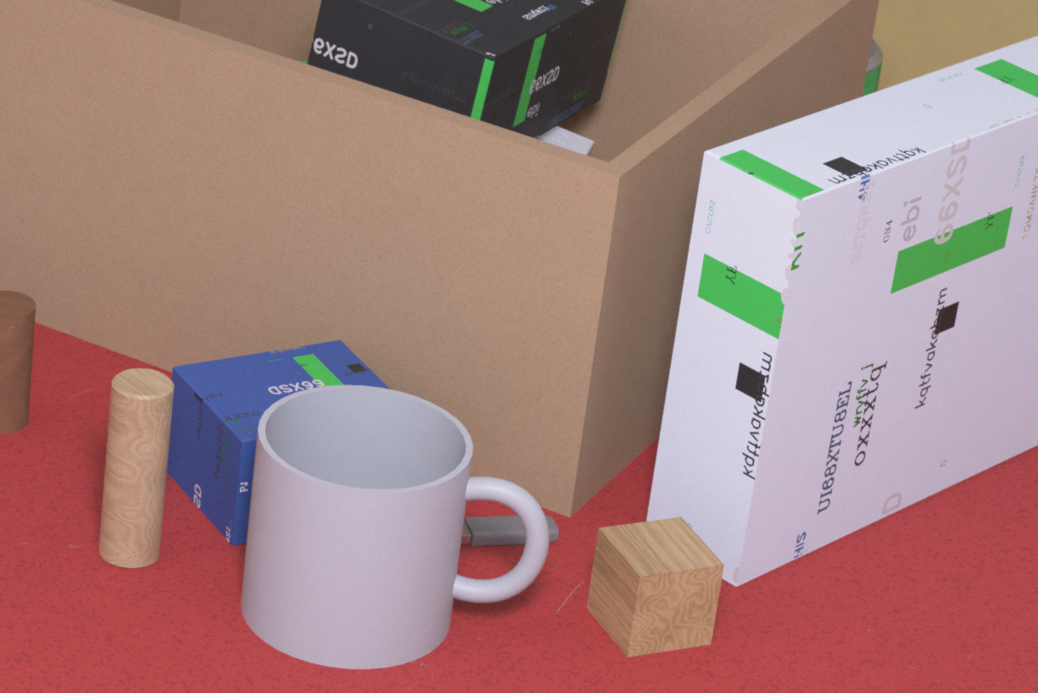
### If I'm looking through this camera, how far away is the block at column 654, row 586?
1.57 meters

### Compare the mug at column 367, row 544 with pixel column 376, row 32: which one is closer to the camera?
the mug at column 367, row 544

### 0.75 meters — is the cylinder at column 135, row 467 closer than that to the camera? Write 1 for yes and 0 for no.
0

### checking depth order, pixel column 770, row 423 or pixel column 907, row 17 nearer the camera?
pixel column 770, row 423

